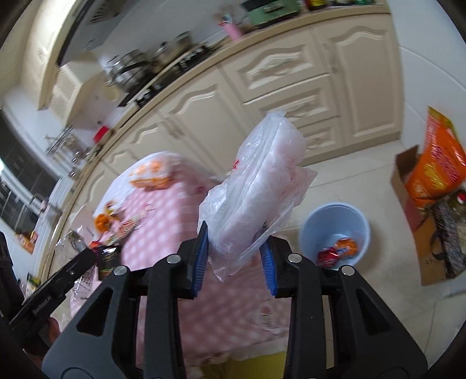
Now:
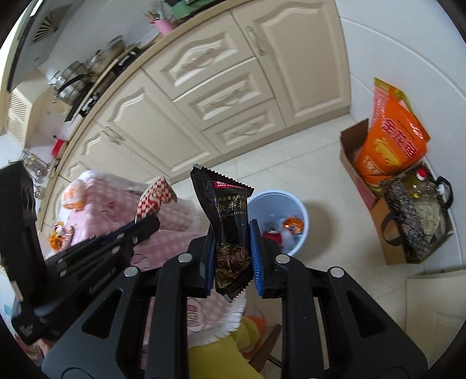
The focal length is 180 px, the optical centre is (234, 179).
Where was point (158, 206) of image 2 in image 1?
moved
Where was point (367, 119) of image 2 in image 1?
[417, 146]
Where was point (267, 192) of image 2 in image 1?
[332, 204]
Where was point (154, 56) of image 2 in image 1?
[233, 55]
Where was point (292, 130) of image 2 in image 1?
[348, 150]
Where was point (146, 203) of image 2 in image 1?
moved
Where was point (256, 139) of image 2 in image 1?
[315, 154]
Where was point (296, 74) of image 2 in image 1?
[360, 96]
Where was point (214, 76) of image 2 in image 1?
[288, 86]
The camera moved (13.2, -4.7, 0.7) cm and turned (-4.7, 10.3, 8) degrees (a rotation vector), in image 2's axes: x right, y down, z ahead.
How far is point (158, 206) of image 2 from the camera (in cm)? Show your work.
Match in image 1: it moved, so can't triangulate
Depth ≈ 17.1 cm
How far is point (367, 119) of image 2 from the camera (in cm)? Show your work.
Match in image 1: (417, 146)
Lens distortion: too large to triangulate
Depth ≈ 61.1 cm
